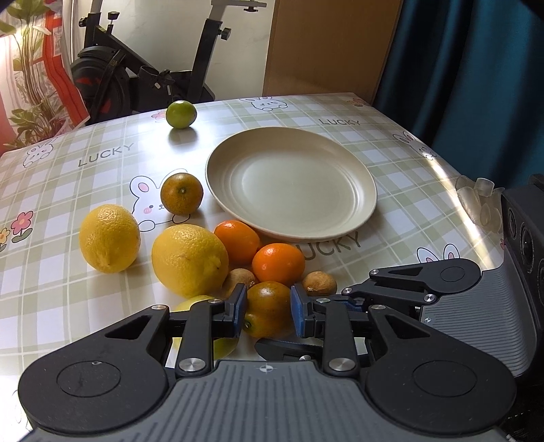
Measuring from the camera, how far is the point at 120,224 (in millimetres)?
175

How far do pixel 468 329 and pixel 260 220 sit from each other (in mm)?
198

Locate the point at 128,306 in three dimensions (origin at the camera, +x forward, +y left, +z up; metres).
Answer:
(0.181, 0.114, -0.063)

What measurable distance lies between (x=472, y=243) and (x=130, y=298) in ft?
1.325

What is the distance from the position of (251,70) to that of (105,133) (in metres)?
1.029

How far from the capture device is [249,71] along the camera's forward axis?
3.680 ft

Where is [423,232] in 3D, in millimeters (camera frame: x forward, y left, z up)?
(270, -193, -3)

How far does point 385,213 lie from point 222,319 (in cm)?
25.0

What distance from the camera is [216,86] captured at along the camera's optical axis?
3.835 ft

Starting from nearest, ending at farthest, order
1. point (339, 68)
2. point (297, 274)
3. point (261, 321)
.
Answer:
point (261, 321) → point (297, 274) → point (339, 68)

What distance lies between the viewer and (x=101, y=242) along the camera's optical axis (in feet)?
0.533

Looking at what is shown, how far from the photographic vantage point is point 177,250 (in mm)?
161

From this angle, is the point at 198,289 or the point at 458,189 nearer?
the point at 198,289

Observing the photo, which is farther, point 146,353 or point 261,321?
point 261,321

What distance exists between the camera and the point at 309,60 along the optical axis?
54.4 cm

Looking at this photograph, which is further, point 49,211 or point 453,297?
point 49,211

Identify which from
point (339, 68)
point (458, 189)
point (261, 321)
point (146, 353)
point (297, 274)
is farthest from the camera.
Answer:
point (339, 68)

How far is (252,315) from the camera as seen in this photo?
0.156 metres

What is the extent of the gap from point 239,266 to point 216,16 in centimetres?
93.3

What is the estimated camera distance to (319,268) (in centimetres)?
22.8

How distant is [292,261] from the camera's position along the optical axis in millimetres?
195

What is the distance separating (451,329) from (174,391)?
0.127 meters

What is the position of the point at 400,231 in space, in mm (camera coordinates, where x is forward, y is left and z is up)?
(267, -155, -2)
